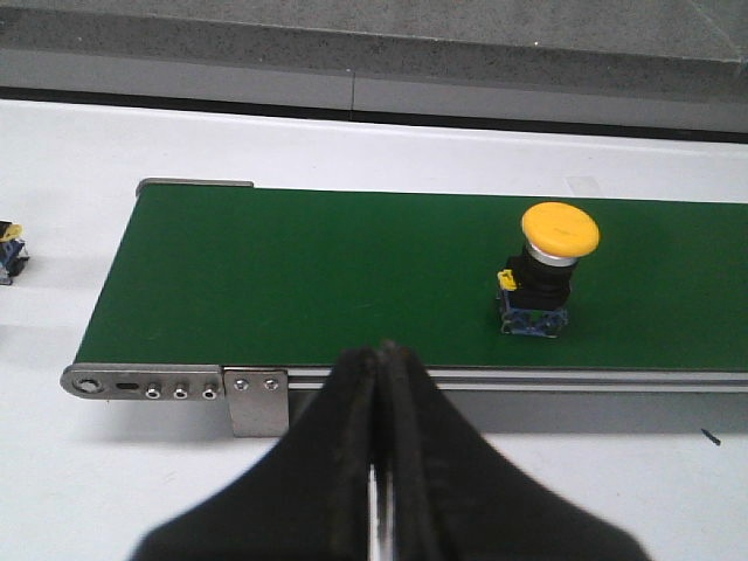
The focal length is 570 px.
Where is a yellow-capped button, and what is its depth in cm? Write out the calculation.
Location: (562, 230)
Edge pixels: (523, 230), (597, 230)
Apparent size = 597 - 523 = 74 px
Physical size ≈ 3.8 cm
Distance from the camera = focal length × physical size / apparent size = 570 × 3.8 / 74 = 29.3 cm
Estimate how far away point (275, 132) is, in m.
0.575
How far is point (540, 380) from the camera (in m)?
0.320
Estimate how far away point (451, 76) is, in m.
0.569
